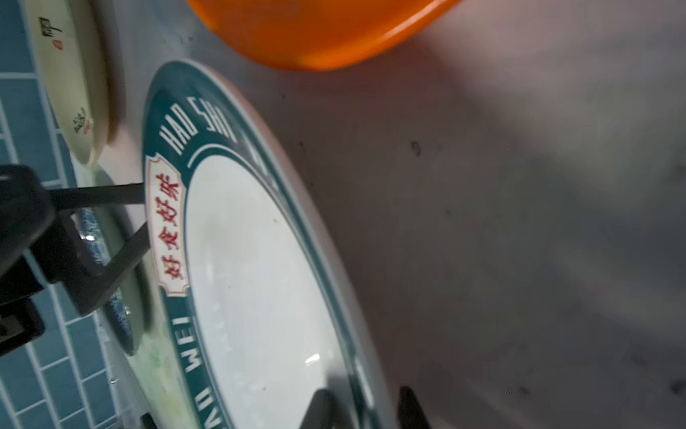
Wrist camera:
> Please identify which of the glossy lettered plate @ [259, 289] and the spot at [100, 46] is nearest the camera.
glossy lettered plate @ [259, 289]
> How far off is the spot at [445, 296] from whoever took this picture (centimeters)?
8.2
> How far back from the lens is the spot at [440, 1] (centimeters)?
5.5
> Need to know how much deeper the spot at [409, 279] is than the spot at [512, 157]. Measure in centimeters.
2.6
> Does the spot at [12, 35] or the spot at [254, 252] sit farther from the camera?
spot at [12, 35]
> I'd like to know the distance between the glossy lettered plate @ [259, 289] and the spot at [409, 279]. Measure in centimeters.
6.5
